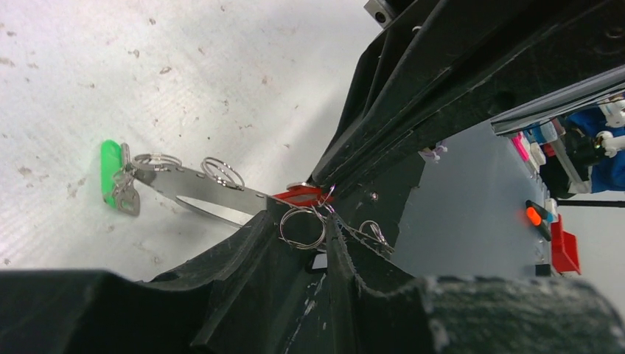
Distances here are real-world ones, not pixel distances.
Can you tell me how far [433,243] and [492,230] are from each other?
7.99 inches

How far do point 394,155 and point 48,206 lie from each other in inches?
7.95

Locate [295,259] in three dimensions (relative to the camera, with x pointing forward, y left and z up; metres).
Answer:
(0.288, 0.014, -0.071)

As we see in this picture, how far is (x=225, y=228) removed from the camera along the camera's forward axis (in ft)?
0.836

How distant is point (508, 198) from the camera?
0.649m

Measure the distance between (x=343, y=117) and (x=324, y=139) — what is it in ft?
0.640

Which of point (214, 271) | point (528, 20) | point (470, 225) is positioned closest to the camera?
point (214, 271)

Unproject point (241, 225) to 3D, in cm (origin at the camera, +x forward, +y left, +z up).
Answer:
(26.4, 5.7, -3.7)

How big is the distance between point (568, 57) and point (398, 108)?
54 mm

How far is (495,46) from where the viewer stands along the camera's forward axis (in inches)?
4.29

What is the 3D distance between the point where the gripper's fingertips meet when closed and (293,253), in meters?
0.148

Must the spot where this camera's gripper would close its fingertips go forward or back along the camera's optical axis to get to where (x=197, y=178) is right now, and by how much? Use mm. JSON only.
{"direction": "forward", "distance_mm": 19}

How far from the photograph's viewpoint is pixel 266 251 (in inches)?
4.58

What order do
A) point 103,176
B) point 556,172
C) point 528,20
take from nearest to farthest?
point 528,20 < point 103,176 < point 556,172

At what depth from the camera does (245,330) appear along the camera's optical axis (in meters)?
0.087

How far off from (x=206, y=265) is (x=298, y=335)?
21.5 cm

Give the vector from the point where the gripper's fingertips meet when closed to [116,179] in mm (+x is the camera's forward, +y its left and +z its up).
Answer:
(63, 125, 18)

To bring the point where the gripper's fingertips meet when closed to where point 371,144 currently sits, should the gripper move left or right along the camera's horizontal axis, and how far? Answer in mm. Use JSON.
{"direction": "right", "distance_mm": 31}

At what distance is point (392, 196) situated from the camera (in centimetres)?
40.0

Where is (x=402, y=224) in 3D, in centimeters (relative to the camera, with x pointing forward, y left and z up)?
(40.0, -11.4, -5.4)

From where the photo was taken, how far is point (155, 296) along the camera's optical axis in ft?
0.138

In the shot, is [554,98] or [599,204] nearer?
[554,98]

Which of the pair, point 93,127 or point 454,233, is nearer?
point 93,127

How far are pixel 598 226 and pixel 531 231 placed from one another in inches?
60.20

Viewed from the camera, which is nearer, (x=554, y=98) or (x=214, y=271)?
(x=214, y=271)

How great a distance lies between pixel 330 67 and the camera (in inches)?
15.60

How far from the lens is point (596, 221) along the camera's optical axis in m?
1.743
